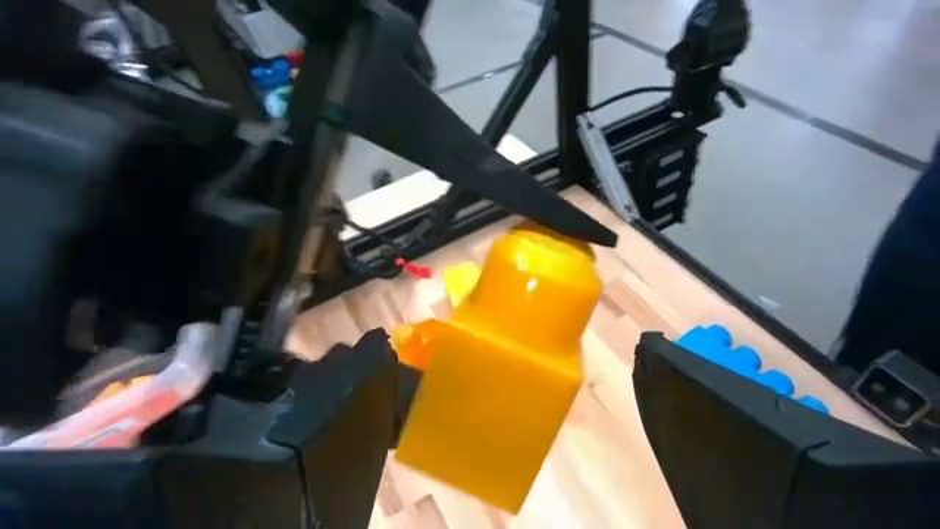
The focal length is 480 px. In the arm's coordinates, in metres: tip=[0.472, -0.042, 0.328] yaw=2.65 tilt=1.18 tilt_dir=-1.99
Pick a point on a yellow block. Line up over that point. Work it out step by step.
Yellow block: pixel (501, 353)
Going straight down, the gripper lands at: (518, 352)
Gap right in the picture: about -0.003 m
Gap up in the picture: about -0.005 m
Picture right, in the arm's axes = (cos(yaw), sin(yaw)) = (cos(2.65), sin(2.65)) = (-0.882, 0.472)
Picture up, in the arm's axes = (-sin(yaw), cos(yaw)) = (-0.472, -0.882)
Move = gap right * picture right + gap up * picture up = -0.003 * (-0.882, 0.472) + (-0.005) * (-0.472, -0.882) = (0.005, 0.003) m
Target = tip + move = (0.472, -0.042) + (0.005, 0.003) = (0.477, -0.039) m
Distance to move = sqrt(0.005^2 + 0.003^2) = 0.006 m
Lined up before moving (within 0.02 m)? 0.006 < 0.02, so yes
